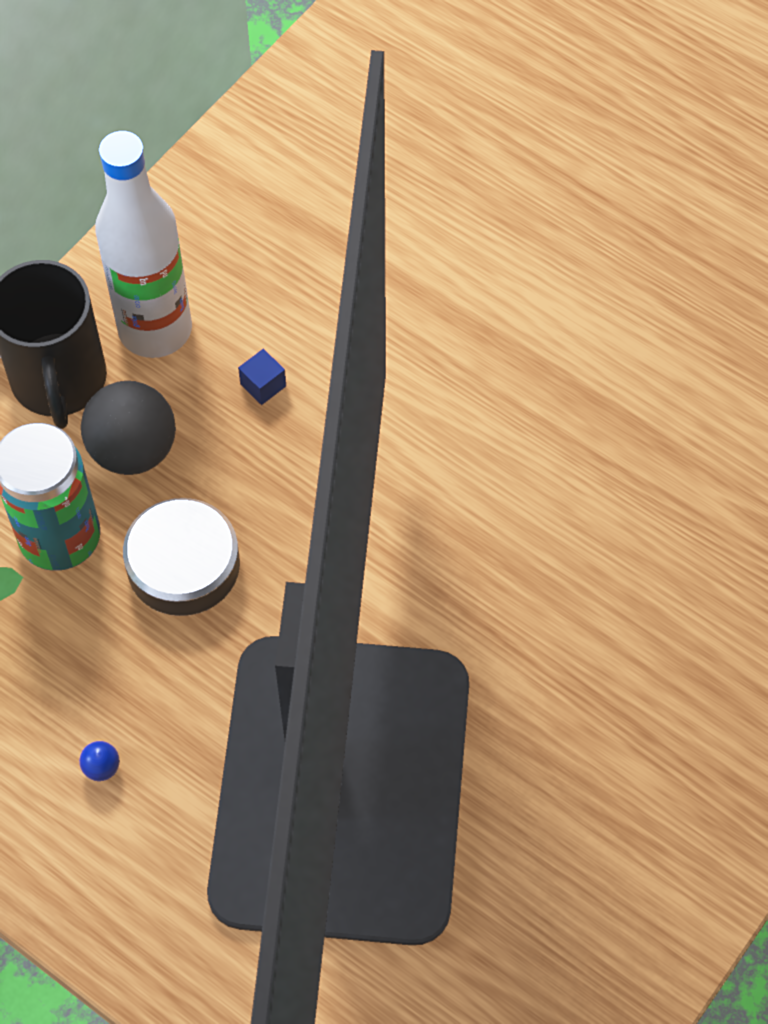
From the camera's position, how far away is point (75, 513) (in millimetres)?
1489

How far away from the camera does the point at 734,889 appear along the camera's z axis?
4.724ft

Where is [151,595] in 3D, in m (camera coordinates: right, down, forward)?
(-0.170, 0.061, 1.512)

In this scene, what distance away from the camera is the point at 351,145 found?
68.37 inches

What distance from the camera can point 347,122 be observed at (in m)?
1.75

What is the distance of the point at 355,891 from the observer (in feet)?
4.69

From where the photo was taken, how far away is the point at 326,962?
1.42 m

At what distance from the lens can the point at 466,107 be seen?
5.756ft

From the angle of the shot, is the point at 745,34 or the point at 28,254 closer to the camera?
the point at 745,34

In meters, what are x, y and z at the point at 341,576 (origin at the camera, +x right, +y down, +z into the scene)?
(-0.025, 0.038, 1.211)

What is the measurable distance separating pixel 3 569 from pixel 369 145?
1.261 feet

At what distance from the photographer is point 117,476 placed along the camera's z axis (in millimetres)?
1592

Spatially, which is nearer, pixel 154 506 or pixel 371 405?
pixel 371 405

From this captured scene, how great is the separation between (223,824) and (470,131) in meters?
0.64

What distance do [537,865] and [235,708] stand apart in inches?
9.60

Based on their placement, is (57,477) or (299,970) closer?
(299,970)

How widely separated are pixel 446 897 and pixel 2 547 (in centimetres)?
43.2
